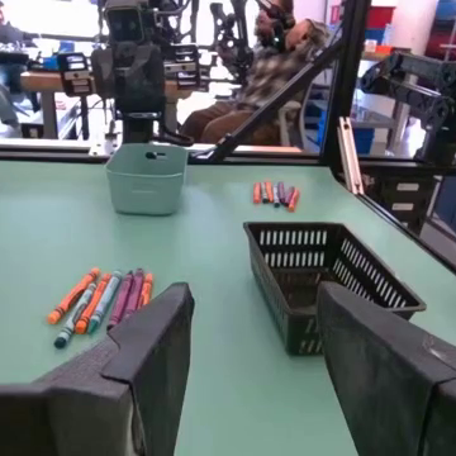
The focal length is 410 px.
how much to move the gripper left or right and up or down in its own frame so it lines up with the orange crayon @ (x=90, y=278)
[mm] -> To line the gripper up with the orange crayon @ (x=90, y=278) in its own frame, it should move 131 mm to the left and 119 mm down.
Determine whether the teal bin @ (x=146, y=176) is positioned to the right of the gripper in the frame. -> No
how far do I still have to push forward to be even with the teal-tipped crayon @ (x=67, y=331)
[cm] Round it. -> Something like 18 cm.
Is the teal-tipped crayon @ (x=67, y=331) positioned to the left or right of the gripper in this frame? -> For the teal-tipped crayon @ (x=67, y=331), it's left.
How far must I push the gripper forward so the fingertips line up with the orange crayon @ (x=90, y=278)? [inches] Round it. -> Estimated 10 in.
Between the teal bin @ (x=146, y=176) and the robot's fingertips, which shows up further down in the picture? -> In the picture, the robot's fingertips appear further down.
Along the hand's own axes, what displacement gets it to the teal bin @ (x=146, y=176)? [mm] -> Using the gripper's own axes, the move from the fingertips to the teal bin @ (x=146, y=176) is 99 mm to the left, 54 mm down and 406 mm forward.
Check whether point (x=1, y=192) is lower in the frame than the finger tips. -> No.
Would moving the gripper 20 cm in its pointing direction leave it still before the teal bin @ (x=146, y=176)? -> Yes
